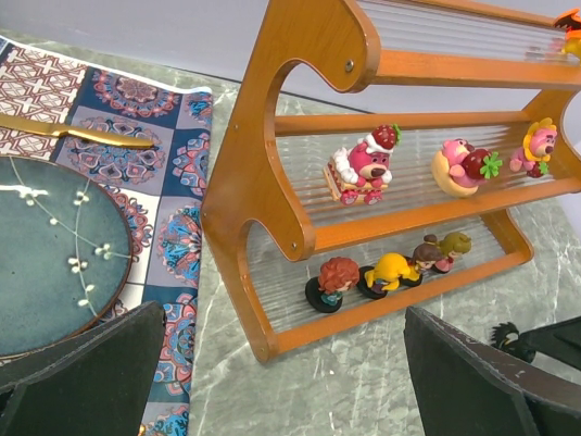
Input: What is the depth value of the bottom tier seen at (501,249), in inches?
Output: 27.6 in.
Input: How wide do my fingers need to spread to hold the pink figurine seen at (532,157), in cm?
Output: 3.6 cm
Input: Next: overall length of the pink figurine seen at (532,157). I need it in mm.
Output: I make the pink figurine seen at (532,157) about 63 mm.
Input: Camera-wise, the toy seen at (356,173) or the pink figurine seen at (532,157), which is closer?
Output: The nearer one is the toy.
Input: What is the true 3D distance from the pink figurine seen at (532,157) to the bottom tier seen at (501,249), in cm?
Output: Roughly 22.0 cm.
